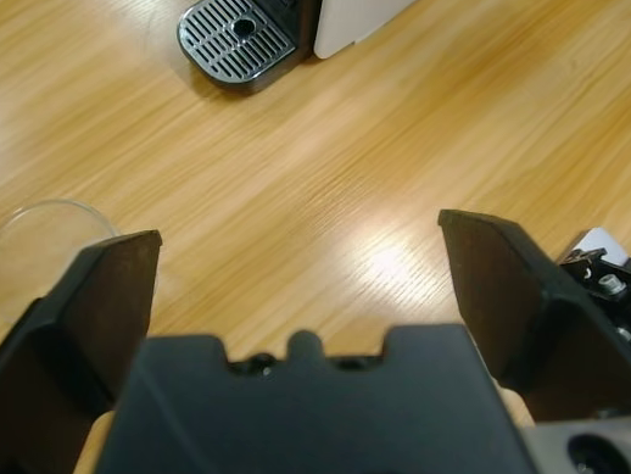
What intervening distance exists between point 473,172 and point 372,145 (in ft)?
0.313

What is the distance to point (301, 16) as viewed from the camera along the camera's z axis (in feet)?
0.936

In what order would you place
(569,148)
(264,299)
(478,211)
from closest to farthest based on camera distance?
1. (264,299)
2. (478,211)
3. (569,148)

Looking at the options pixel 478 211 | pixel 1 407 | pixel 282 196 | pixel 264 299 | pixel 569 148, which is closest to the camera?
pixel 1 407

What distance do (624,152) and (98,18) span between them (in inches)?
20.04

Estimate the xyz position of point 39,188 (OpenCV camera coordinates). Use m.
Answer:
(-0.219, -0.039, 0.277)

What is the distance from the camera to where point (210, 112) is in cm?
31.5

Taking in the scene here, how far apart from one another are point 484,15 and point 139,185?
0.374 metres

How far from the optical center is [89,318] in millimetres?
78

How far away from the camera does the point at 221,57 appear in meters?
0.301

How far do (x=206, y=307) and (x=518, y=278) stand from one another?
0.236 meters

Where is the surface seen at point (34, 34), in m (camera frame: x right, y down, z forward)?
(-0.244, -0.176, 0.306)

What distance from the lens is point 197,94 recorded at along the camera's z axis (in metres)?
0.317

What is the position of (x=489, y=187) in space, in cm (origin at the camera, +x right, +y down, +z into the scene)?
(15.6, -4.4, 33.9)

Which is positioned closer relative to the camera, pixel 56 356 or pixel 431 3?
pixel 56 356

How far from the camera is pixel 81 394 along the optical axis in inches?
3.06

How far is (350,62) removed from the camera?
34.8 cm

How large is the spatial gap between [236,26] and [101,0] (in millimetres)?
132

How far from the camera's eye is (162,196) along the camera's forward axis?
291mm

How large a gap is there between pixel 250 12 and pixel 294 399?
34.3cm

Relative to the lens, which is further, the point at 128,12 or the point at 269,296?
the point at 128,12

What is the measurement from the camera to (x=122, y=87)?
1.009 feet

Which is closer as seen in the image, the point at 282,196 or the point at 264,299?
the point at 264,299
